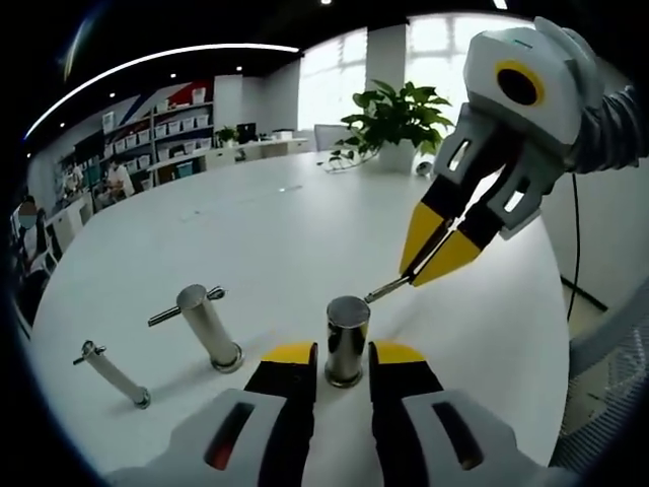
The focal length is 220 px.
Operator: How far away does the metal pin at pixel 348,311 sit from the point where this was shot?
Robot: The depth is 94 millimeters.
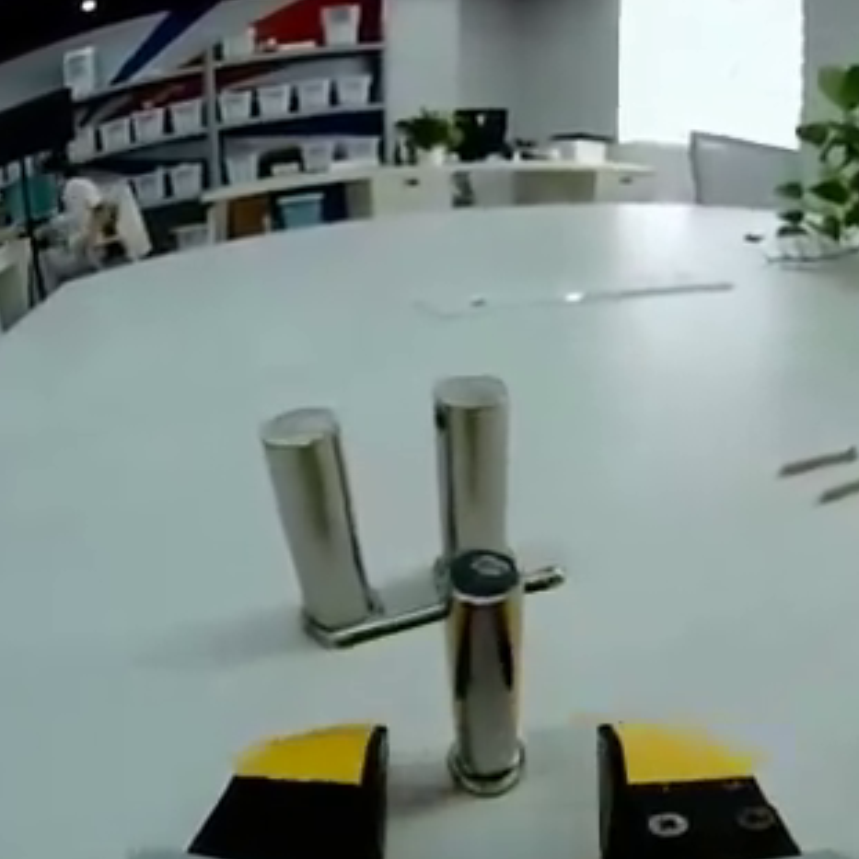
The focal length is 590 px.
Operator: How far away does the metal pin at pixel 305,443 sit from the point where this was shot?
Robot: The depth is 131 millimeters.
